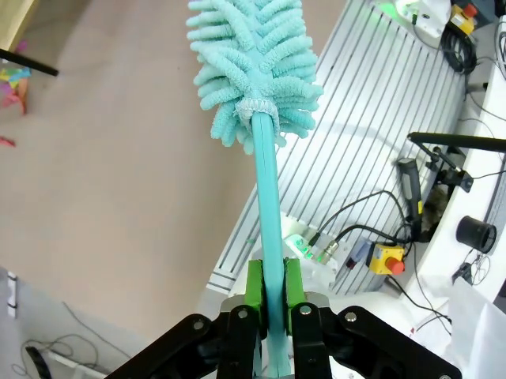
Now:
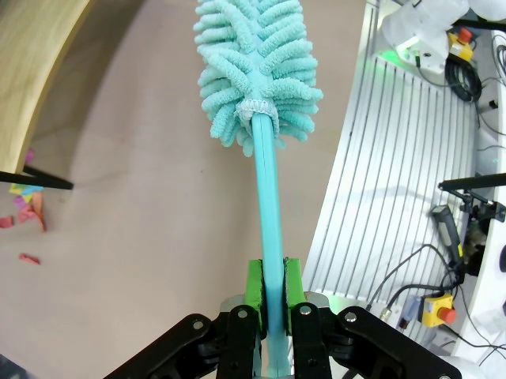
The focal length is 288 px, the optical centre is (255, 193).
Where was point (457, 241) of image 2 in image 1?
[418, 197]
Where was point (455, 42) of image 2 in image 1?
[459, 13]
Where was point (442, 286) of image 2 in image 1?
[395, 237]
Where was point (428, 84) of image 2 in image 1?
[420, 43]
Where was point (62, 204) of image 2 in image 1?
[45, 90]
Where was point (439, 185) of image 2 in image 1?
[408, 136]
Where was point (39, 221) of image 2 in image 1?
[21, 105]
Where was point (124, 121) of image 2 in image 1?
[115, 18]
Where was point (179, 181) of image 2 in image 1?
[154, 76]
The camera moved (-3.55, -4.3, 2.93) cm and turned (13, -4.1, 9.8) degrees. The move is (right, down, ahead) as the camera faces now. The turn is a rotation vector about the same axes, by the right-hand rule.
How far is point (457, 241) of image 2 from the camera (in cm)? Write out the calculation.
In image 1: (418, 197)
Lens distortion: too large to triangulate
Depth by eye ≈ 61.4 cm
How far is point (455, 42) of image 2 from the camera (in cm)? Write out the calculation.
In image 1: (459, 13)
Lens distortion: too large to triangulate
Depth by eye ≈ 61.4 cm
